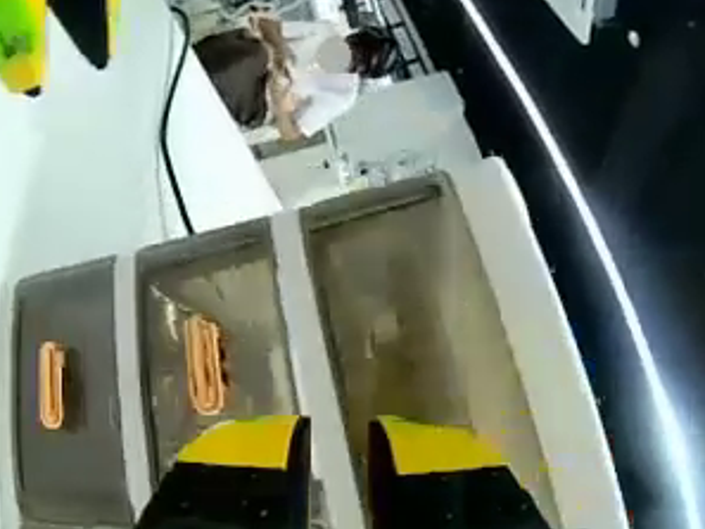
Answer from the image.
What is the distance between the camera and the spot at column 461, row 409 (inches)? 5.9 in.
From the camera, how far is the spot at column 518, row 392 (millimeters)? About 147 mm from the camera.
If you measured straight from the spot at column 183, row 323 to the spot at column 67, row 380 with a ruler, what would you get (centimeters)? My estimate is 5.7 cm.
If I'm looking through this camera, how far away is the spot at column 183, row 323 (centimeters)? About 17.7 cm.
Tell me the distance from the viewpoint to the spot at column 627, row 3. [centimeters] Around 256.0 cm.
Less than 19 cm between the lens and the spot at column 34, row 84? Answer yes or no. yes
